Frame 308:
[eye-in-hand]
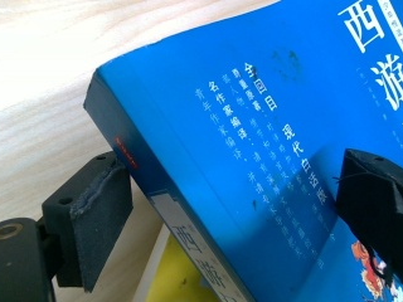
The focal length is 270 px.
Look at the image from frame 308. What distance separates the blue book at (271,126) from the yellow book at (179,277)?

Roughly 7.0 cm.

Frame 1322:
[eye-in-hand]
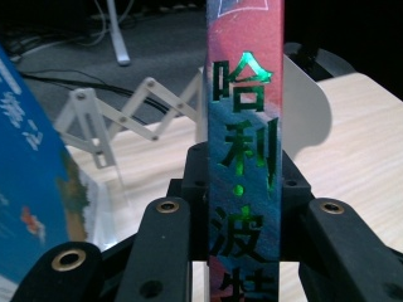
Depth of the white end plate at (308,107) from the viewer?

Roughly 31.9 cm.

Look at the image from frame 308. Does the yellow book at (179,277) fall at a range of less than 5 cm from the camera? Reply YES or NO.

NO.

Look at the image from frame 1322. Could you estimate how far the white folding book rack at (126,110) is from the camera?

Roughly 33.7 cm.

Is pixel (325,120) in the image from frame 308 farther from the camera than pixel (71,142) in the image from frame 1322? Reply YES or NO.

NO.

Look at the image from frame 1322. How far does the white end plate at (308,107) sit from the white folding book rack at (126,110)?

Roughly 21.8 cm.

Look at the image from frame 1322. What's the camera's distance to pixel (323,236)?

Roughly 6.4 cm.

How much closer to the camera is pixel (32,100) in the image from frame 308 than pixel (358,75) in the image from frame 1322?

47.0 cm.

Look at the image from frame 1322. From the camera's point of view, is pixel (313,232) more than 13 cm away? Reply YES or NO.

NO.

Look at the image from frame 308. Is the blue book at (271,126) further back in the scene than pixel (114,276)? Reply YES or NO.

NO.

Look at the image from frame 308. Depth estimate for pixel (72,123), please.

Roughly 16.2 cm.

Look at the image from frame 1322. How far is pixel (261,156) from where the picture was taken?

Roughly 6.9 cm.

